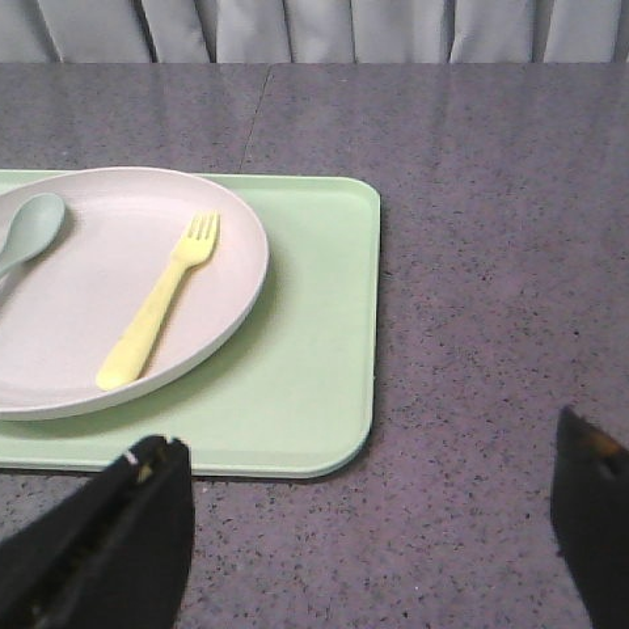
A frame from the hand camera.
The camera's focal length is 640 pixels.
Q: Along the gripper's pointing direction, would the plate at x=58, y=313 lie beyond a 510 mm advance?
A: No.
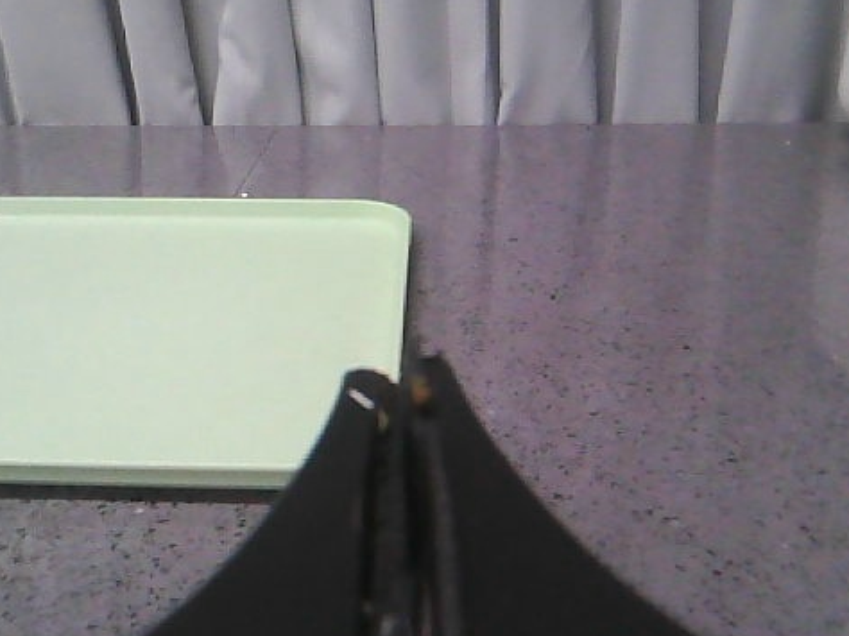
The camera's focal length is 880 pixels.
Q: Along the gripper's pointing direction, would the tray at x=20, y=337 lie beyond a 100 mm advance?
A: Yes.
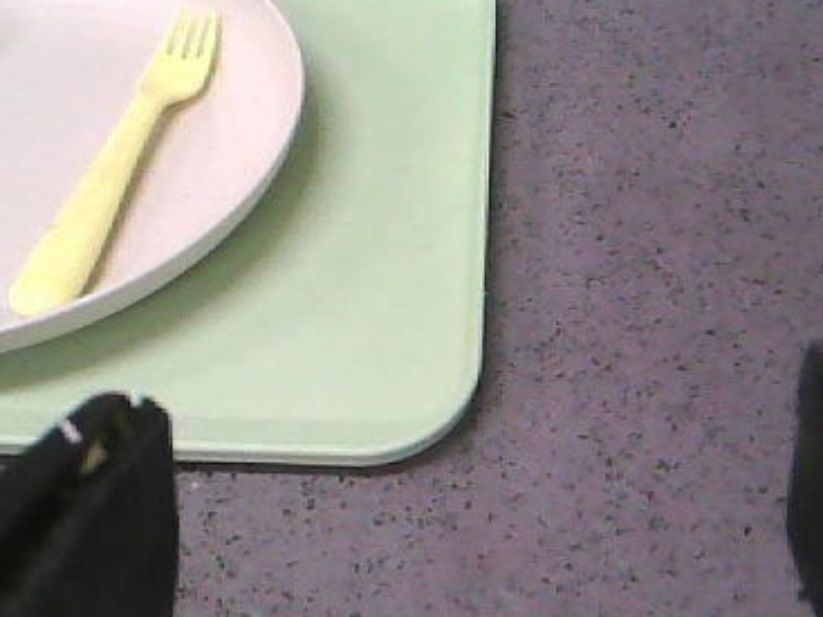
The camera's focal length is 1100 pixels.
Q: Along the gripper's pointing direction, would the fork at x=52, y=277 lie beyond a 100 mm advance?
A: Yes.
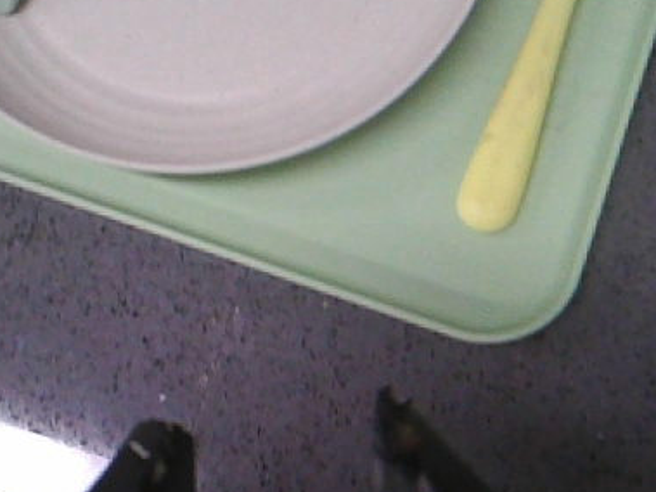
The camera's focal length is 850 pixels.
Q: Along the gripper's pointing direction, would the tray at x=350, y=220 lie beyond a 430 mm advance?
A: No.
